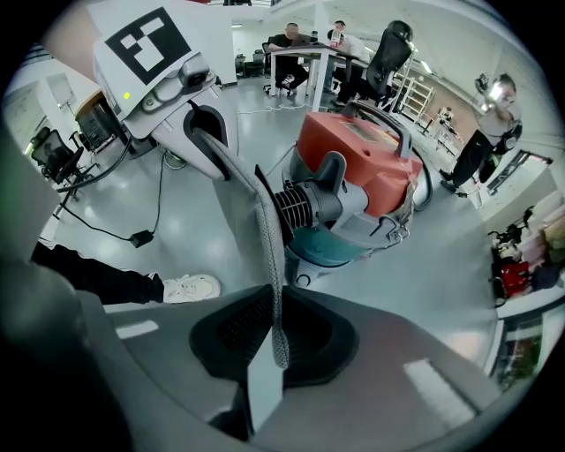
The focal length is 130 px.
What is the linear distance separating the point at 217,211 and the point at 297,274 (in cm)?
44.0

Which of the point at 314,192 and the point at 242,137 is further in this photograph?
the point at 242,137

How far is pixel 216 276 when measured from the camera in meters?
0.44

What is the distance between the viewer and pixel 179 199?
1.938 feet

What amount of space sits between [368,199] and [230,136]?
0.21m

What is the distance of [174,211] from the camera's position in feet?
1.82

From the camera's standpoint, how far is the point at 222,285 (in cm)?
42.9

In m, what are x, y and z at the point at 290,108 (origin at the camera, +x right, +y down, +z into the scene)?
(0.120, -1.382, 1.317)

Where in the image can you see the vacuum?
(361, 177)

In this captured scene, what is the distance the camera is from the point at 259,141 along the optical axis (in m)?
0.88

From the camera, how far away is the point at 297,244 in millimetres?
365

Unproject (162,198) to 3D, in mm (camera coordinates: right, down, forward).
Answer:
(-652, -134, 588)

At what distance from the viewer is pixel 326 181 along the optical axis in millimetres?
155

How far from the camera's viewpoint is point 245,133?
93.8 cm

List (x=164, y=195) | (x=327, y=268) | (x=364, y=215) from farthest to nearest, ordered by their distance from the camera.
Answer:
(x=164, y=195) → (x=327, y=268) → (x=364, y=215)

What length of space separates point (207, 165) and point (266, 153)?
770 millimetres

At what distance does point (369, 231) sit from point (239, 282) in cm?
43.0

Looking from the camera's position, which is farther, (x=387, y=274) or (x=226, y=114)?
(x=387, y=274)
